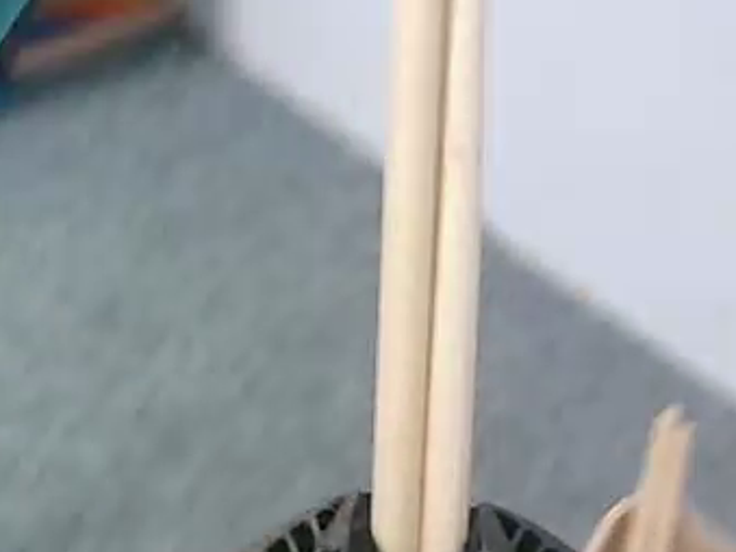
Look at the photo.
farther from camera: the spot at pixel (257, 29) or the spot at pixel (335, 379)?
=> the spot at pixel (257, 29)
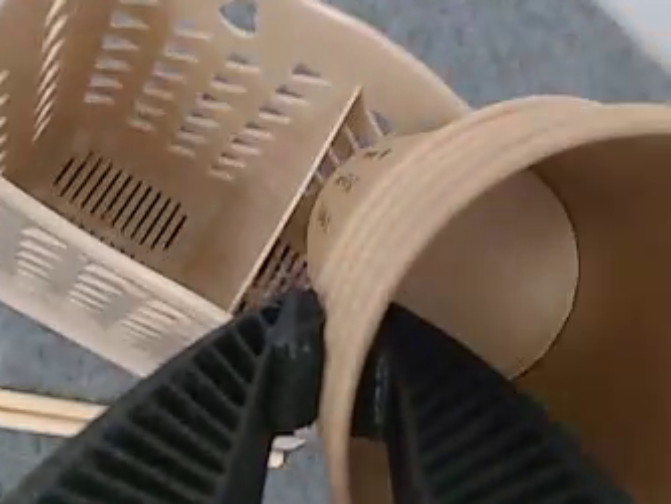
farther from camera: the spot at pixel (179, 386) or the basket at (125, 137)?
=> the basket at (125, 137)
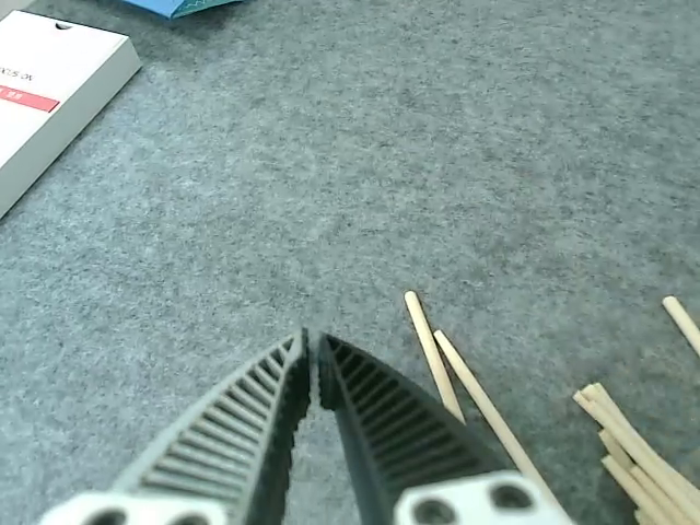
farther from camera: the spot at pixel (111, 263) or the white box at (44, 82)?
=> the white box at (44, 82)
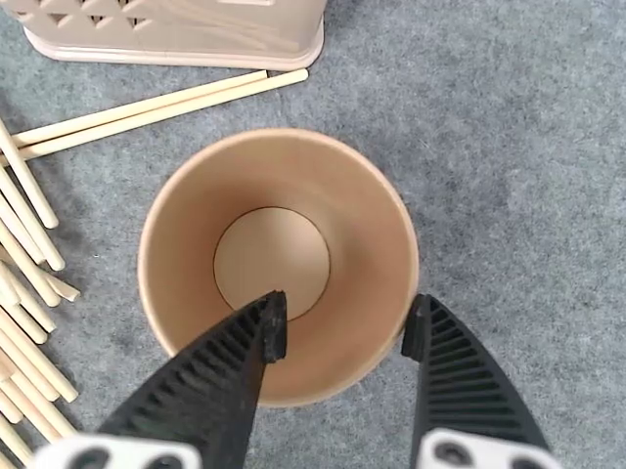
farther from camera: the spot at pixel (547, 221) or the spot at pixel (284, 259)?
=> the spot at pixel (547, 221)
